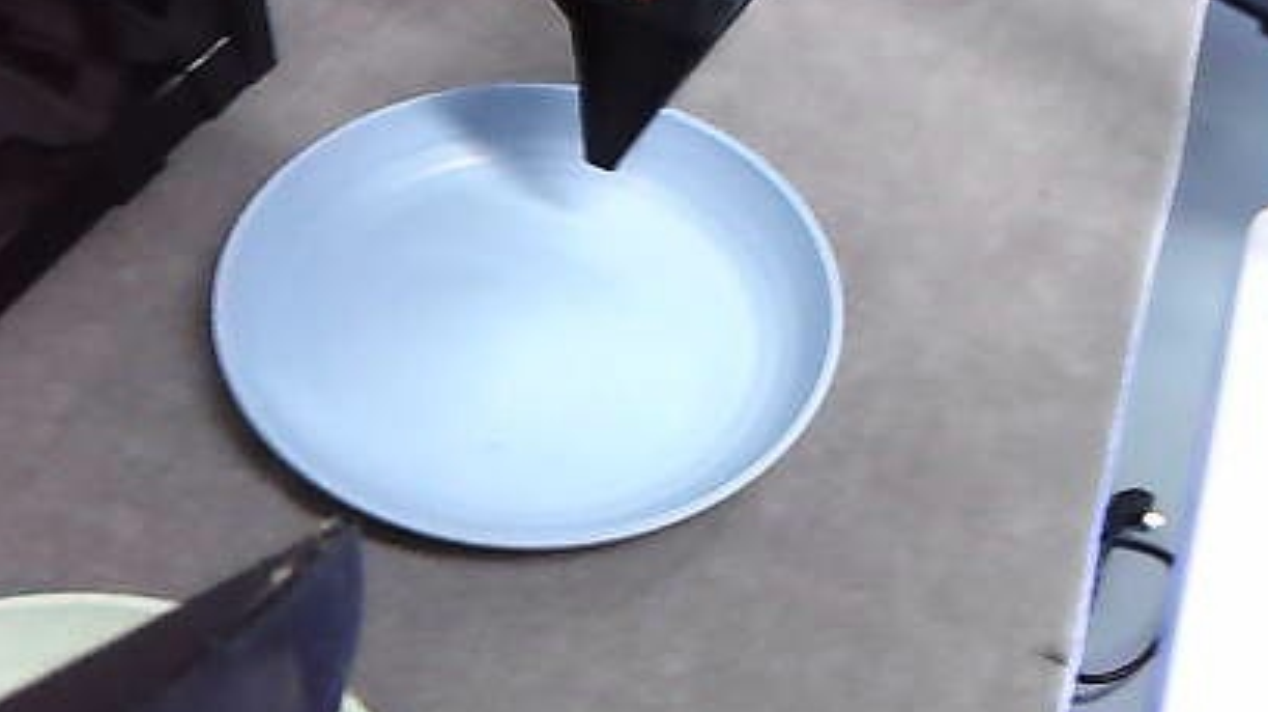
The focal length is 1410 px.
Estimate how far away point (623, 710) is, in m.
0.397
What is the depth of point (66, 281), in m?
0.465
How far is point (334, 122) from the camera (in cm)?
53.4
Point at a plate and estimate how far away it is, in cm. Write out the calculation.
Position in the image: (508, 343)
Opposite edges: (212, 317), (840, 317)
Apparent size = 840 − 212 = 628 px
Physical size ≈ 20.0 cm
Depth = focal length × physical size / apparent size = 1410 × 20.0 / 628 = 44.9 cm
